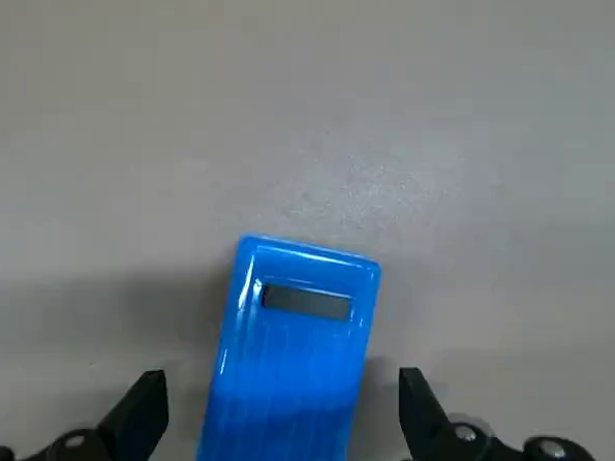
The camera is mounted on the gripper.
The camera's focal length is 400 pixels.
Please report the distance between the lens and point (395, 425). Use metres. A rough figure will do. 0.17 metres.
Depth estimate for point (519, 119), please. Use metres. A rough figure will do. 0.18 metres.
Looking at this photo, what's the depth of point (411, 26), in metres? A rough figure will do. 0.18 metres.
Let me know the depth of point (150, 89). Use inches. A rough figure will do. 7 inches.
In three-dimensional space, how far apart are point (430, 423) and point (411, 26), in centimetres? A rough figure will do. 16 centimetres.
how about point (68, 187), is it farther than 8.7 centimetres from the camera Yes.
